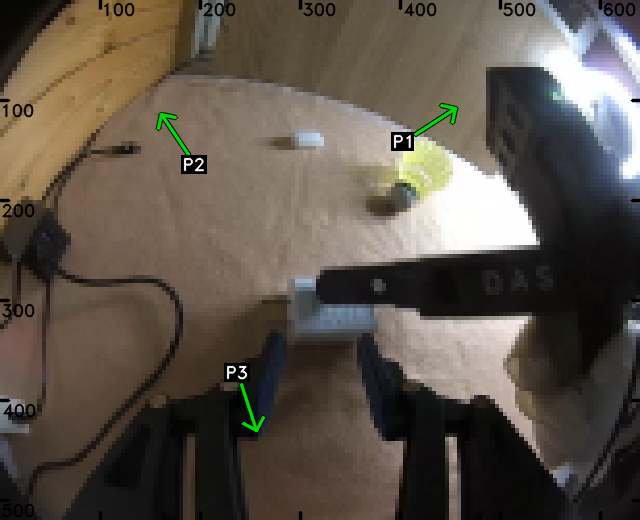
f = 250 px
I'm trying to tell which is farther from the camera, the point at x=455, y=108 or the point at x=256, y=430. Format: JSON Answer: {"answer": "point at x=455, y=108"}
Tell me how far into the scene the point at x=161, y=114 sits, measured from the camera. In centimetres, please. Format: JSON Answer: {"answer_cm": 20.7}
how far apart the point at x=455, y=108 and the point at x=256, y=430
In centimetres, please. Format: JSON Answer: {"answer_cm": 48.5}
